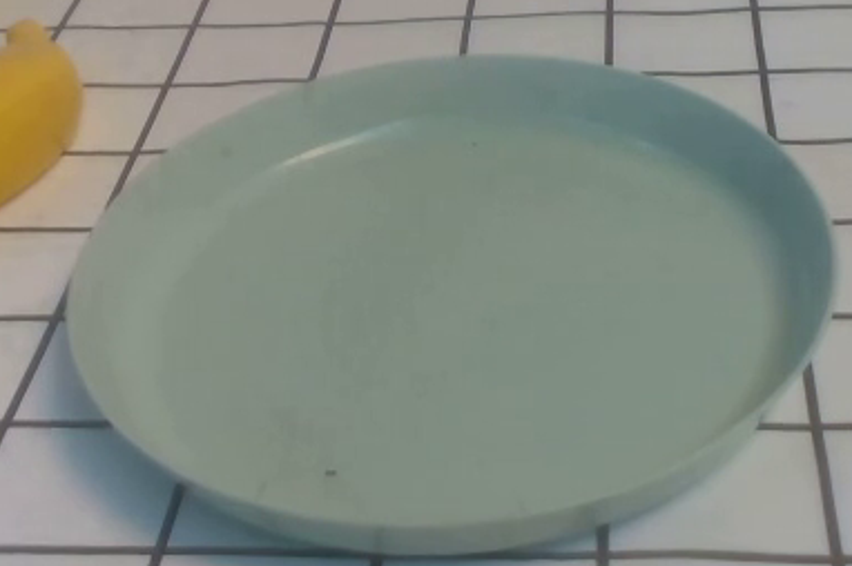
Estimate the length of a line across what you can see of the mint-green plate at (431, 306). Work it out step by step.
Actual span ≈ 19.5 cm
Opposite edges: (70, 305), (828, 305)
Span in the image = 828 - 70 = 758 px
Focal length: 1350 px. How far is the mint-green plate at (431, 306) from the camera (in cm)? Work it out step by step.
Distance = focal length · actual span / span in the image = 1350 · 19.5 / 758 = 34.7 cm
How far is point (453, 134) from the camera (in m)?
0.429
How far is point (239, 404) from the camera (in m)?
0.345
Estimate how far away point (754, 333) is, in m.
0.350
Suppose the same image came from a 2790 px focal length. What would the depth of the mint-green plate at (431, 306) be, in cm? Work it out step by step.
Distance = focal length · actual span / span in the image = 2790 · 19.5 / 758 = 71.8 cm
